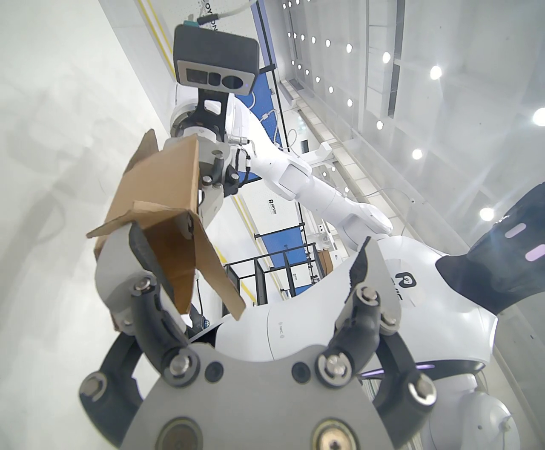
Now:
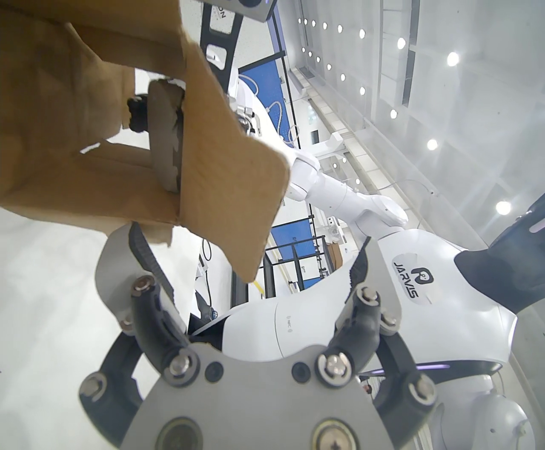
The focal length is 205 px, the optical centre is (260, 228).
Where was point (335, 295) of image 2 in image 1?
[327, 299]
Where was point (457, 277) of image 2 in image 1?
[438, 280]
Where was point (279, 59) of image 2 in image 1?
[269, 72]
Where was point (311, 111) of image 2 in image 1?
[301, 121]
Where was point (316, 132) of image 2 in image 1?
[305, 141]
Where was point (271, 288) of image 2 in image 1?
[263, 296]
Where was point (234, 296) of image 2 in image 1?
[225, 306]
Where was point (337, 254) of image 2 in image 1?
[327, 260]
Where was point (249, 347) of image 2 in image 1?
[242, 354]
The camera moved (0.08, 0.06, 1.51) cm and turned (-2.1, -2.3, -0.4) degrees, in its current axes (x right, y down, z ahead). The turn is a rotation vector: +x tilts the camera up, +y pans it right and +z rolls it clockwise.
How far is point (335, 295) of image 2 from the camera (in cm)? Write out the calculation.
In image 1: (327, 299)
Lens distortion: small
Without the rotation = (327, 299) rotated by (2.1, 2.3, 0.4) degrees = (335, 292)
Disparity in y = 292 - 295 = -3 px, too small to triangulate
Depth ≈ 46.4 cm
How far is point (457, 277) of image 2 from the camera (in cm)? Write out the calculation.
In image 1: (438, 280)
Lens distortion: too large to triangulate
Depth ≈ 33.9 cm
